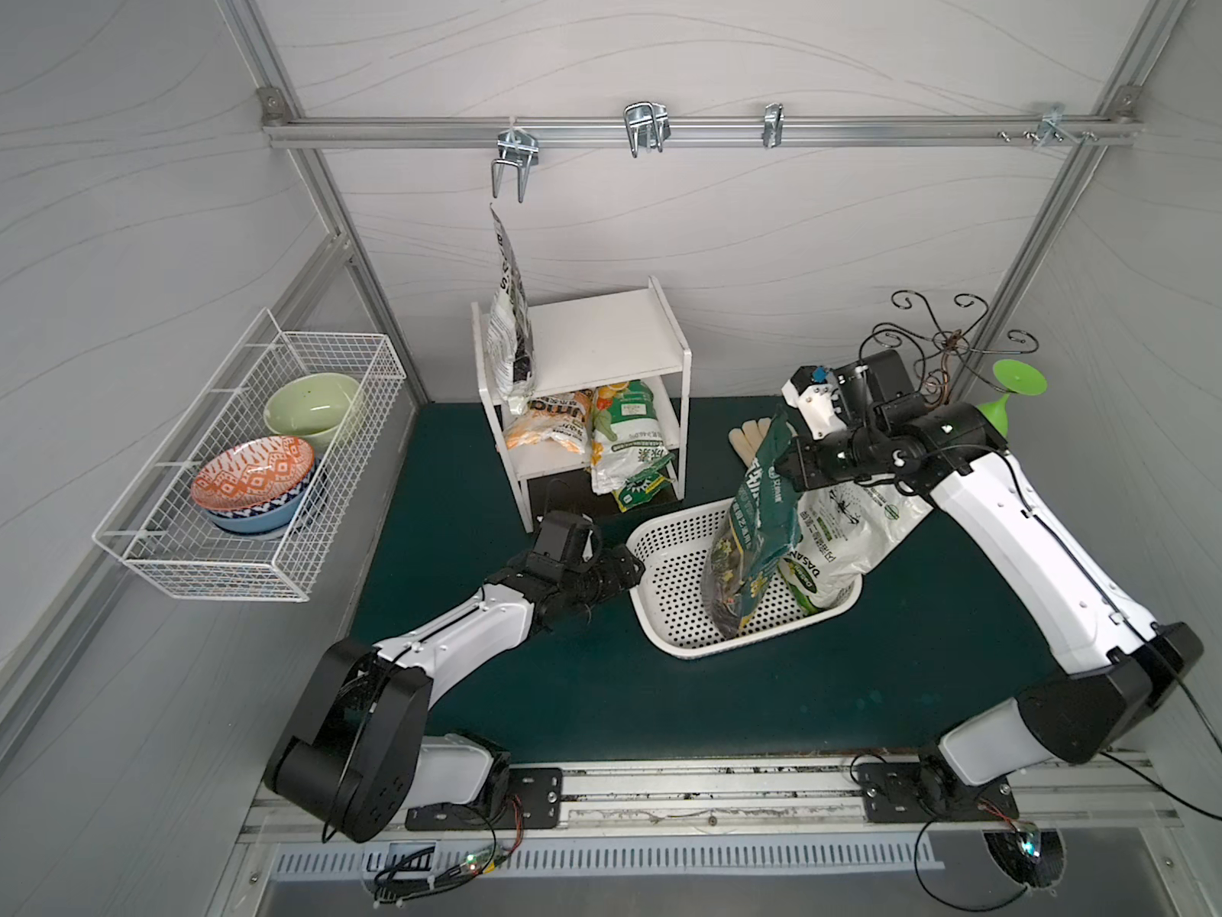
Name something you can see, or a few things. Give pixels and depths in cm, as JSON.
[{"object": "white green lower shelf bag", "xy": [628, 439], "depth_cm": 88.9}, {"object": "black white fertilizer bag", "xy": [510, 358], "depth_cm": 68.8}, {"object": "orange snack bag", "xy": [566, 420], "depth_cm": 86.1}, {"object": "white two-tier shelf", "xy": [610, 339], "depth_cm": 88.8}, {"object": "small yellow green packet", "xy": [633, 494], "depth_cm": 102.5}]
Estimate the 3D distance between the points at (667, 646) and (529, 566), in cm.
24.1
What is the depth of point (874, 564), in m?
0.810
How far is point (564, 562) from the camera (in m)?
0.700
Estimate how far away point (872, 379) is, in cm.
55.7
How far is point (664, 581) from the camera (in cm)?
95.4
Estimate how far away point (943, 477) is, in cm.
49.7
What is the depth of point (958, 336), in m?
0.874
